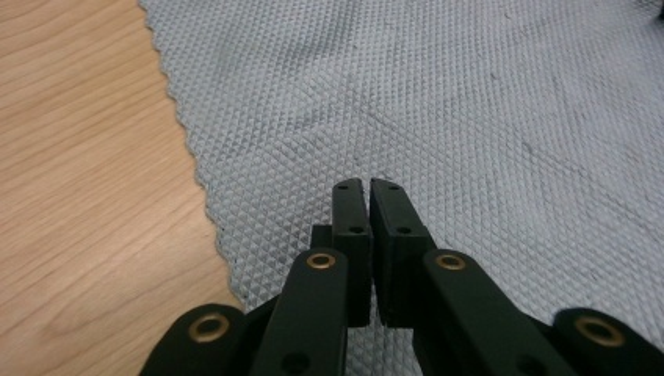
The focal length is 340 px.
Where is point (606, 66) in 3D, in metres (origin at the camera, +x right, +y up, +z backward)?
(0.138, 0.061, -0.170)

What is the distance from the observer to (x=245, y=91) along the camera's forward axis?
0.407ft

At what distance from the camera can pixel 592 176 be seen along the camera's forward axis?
129mm

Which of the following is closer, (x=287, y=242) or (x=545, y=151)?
(x=287, y=242)

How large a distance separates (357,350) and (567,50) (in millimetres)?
179

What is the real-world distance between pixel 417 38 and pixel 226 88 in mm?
93

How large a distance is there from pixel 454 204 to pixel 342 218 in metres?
0.052

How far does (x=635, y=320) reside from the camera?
0.103 metres

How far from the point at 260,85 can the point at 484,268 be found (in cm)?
10.0

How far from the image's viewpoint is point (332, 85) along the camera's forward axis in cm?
13.3

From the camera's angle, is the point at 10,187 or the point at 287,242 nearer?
the point at 287,242

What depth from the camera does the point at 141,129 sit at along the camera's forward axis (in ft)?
0.433

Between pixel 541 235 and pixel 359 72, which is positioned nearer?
pixel 541 235

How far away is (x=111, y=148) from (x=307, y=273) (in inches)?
4.16

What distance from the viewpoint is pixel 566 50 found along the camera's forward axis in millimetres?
172

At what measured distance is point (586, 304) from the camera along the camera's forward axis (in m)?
0.105

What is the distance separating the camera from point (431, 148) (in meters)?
0.125

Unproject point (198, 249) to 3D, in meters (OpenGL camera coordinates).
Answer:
(-0.047, -0.021, -0.118)

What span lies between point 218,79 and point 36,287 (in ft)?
0.299

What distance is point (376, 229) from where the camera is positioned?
0.277 feet

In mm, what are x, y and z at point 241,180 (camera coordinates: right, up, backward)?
(-28, 2, -104)
